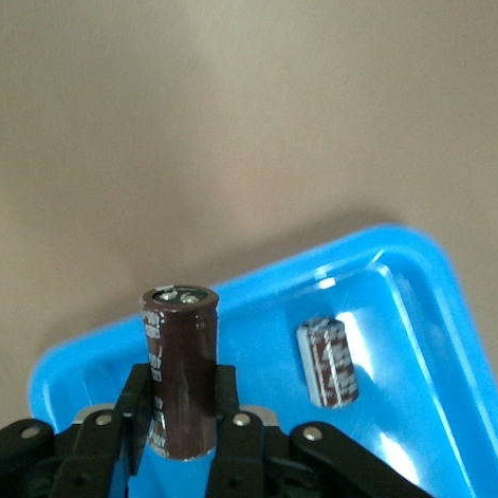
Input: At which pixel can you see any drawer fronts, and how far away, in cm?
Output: The camera can't see the drawer fronts from here.
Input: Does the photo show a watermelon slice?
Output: No.
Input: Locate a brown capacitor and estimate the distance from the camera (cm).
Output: x=181, y=371, 14.6 centimetres
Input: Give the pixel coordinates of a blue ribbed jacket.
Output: I don't see a blue ribbed jacket.
